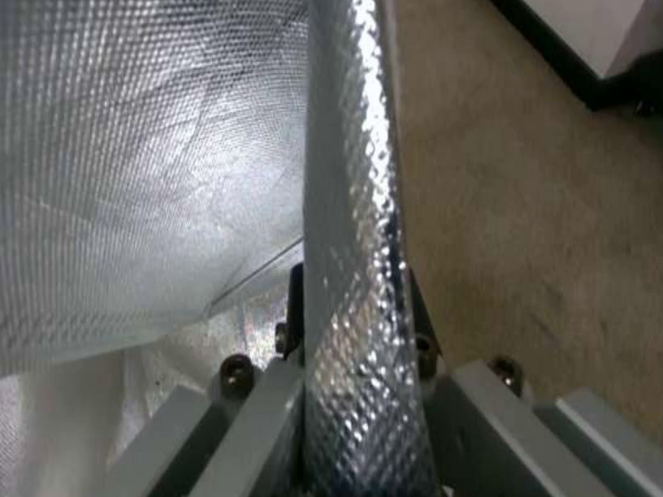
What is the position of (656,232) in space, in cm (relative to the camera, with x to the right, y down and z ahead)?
(58.1, -2.2, 73.1)

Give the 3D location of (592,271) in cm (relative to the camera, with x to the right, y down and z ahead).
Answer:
(44.1, 2.9, 68.6)

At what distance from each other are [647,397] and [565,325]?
122 millimetres

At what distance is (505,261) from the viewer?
0.684 m

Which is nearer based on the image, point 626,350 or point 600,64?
point 626,350

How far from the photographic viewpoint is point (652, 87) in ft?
2.700

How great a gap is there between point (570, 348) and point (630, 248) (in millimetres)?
220

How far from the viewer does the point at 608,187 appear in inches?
30.60

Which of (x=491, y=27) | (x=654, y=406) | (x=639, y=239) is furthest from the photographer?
(x=491, y=27)

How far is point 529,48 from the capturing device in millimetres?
975

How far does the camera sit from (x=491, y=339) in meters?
0.605

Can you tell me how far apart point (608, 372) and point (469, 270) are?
22.3cm

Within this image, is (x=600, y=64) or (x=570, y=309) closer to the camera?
(x=570, y=309)

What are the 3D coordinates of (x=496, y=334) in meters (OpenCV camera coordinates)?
(0.250, 0.098, 0.611)

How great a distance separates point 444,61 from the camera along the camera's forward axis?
938 mm

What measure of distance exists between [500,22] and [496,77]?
0.181 metres

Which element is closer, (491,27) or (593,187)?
(593,187)

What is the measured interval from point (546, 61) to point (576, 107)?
127 mm

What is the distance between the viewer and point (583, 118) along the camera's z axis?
86.5 centimetres

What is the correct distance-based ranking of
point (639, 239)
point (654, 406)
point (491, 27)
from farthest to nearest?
point (491, 27) > point (639, 239) > point (654, 406)

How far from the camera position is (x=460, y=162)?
788 millimetres

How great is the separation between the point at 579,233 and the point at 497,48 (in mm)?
426

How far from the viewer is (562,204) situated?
2.469 feet
